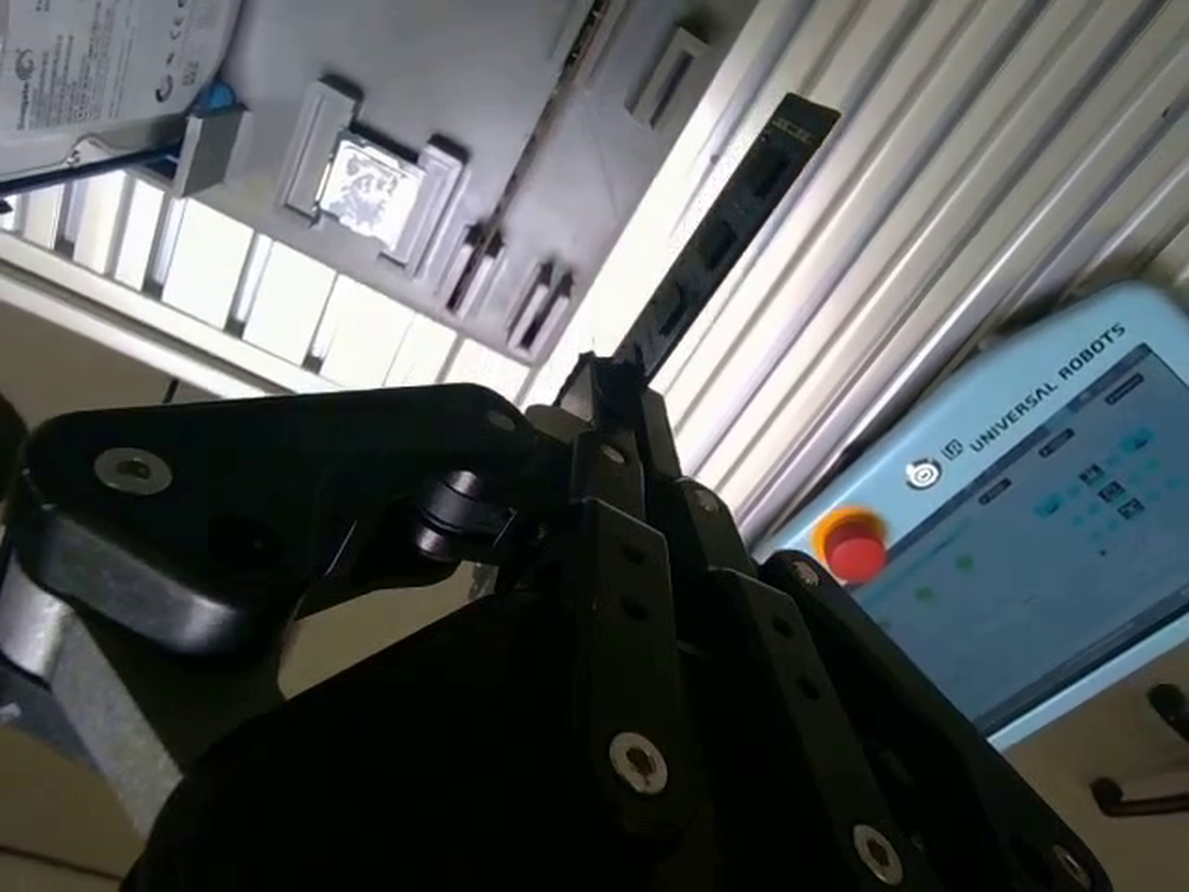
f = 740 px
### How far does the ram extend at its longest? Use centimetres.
6 cm

